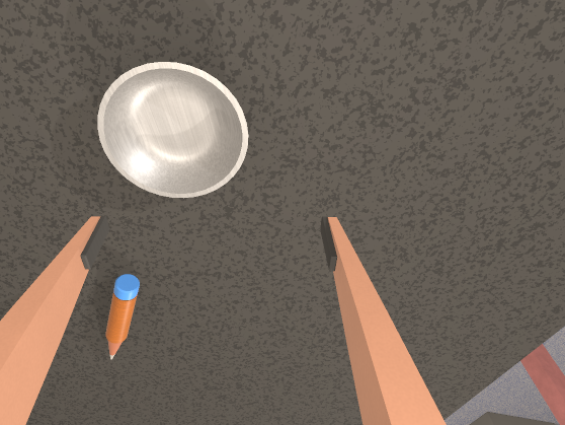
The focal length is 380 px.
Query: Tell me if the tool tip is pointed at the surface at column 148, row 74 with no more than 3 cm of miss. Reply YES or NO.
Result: NO.
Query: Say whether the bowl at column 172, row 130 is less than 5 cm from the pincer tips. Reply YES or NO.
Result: NO.
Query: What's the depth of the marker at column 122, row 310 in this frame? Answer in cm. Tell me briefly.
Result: About 28 cm from the camera.
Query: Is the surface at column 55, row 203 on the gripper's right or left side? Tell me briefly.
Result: Left, I think.
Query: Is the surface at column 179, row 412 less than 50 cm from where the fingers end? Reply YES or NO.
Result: YES.
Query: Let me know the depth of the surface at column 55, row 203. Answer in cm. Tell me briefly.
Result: About 25 cm.
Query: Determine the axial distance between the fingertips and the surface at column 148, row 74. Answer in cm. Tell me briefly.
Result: 6 cm along the approach axis.
